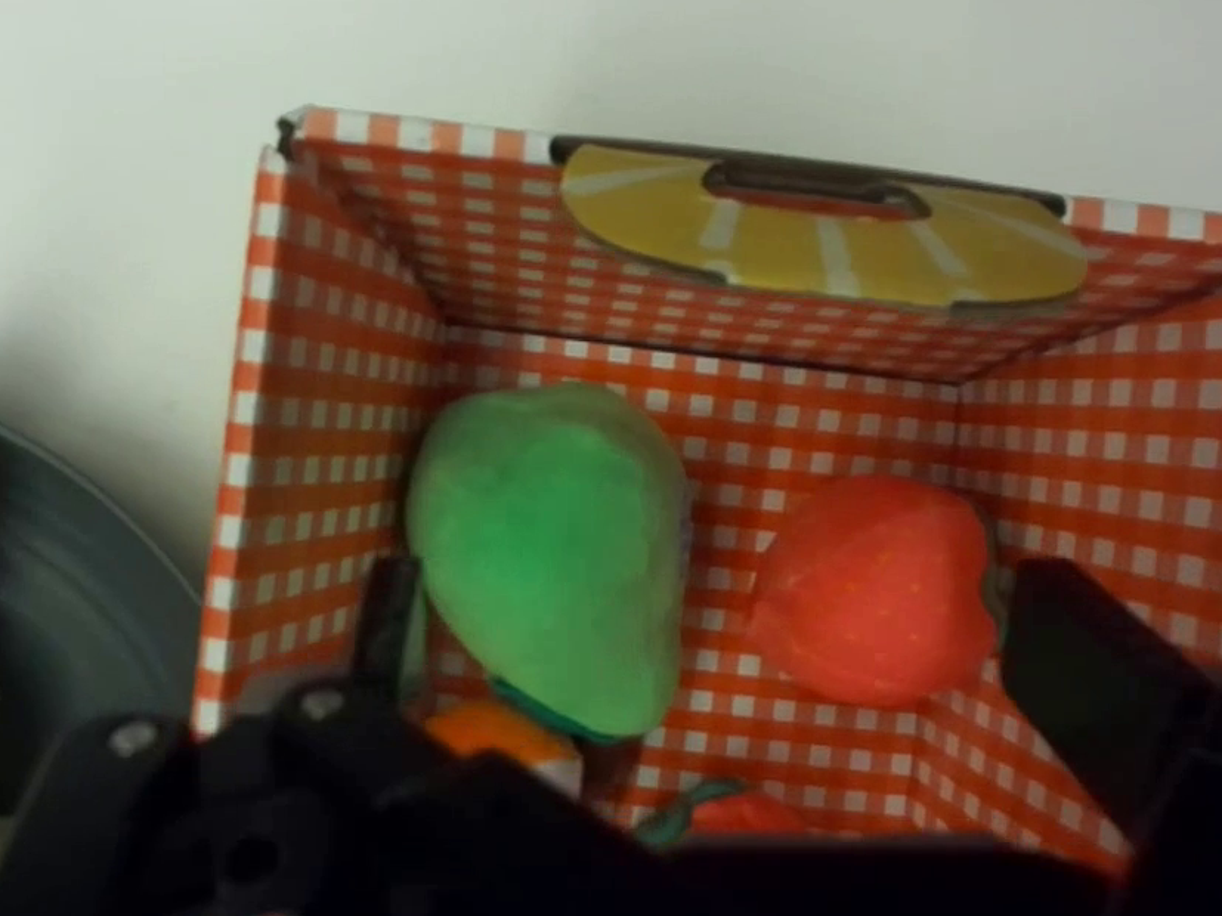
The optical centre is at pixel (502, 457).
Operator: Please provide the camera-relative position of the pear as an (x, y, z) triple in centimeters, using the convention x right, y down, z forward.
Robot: 0.9, 1.7, 21.7
